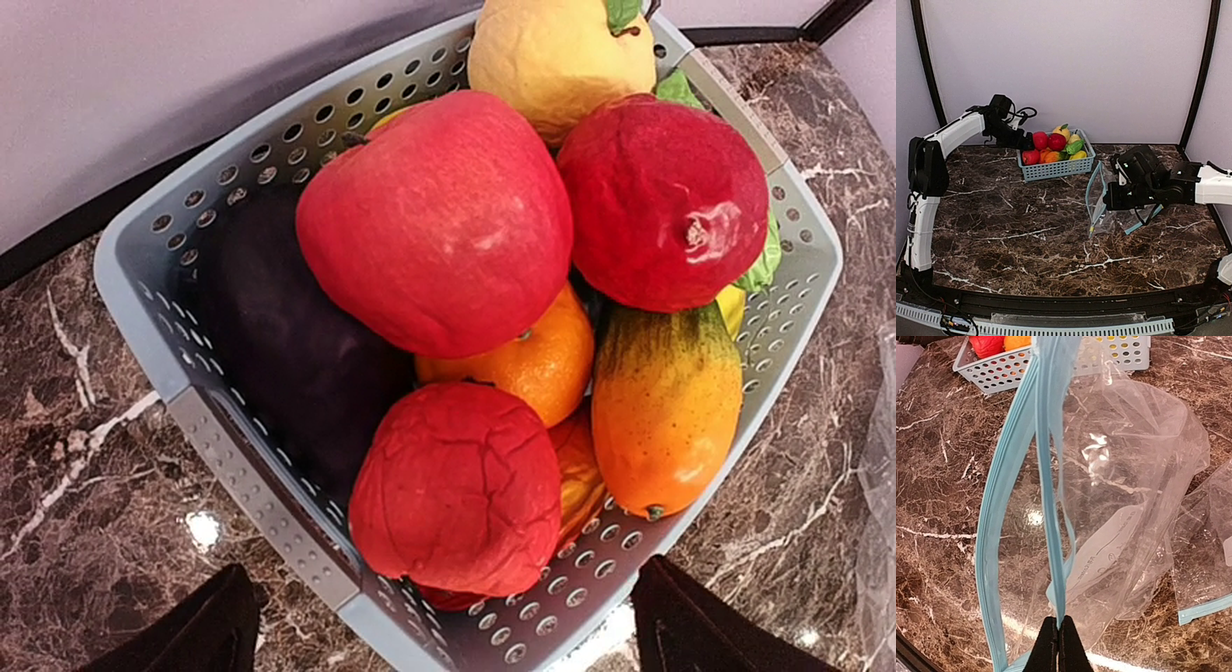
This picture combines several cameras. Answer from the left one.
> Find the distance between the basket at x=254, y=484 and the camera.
12.7 cm
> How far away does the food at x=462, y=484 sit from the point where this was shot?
11.7 cm
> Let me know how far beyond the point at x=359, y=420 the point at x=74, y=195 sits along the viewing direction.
5.3 cm
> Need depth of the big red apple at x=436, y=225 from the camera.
10.2 cm
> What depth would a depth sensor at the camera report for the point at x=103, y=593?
17.6 cm
